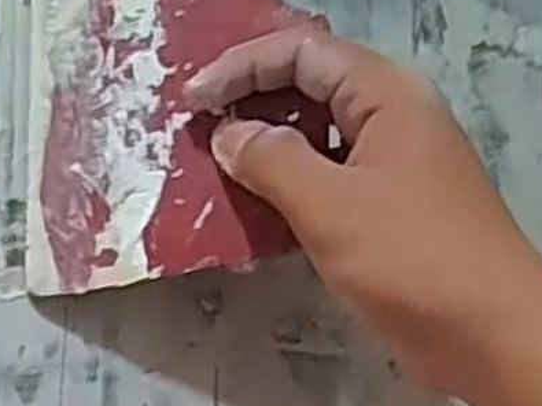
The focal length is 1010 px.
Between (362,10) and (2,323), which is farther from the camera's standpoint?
(362,10)

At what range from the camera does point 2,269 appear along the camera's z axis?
1.129ft

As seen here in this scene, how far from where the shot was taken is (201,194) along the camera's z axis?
352 mm

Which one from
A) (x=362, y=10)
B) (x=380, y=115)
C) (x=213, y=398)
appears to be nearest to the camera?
(x=380, y=115)

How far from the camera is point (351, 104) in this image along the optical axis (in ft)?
1.095

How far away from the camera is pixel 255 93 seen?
0.355 meters

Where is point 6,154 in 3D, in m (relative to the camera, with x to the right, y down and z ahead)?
(-0.093, -0.017, 0.350)

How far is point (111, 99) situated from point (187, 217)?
50 mm

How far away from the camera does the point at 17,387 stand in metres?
0.343

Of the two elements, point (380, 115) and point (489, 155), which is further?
point (489, 155)

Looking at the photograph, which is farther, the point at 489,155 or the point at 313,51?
the point at 489,155

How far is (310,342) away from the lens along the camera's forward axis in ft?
1.323

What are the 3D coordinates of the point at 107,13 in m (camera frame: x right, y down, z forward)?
(-0.058, -0.068, 0.360)

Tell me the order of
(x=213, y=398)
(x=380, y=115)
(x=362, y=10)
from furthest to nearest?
(x=362, y=10) > (x=213, y=398) > (x=380, y=115)

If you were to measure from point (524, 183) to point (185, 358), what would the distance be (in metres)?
0.186

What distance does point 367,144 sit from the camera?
32.9cm

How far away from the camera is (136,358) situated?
367 millimetres

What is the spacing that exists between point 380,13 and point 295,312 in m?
0.135

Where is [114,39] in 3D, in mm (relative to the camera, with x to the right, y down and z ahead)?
(-56, -59, 360)

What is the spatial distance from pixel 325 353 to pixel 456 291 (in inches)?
4.35

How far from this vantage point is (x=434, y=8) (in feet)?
1.504

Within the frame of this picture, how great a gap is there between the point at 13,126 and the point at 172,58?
61 mm

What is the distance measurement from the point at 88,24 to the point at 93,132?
4.0 centimetres
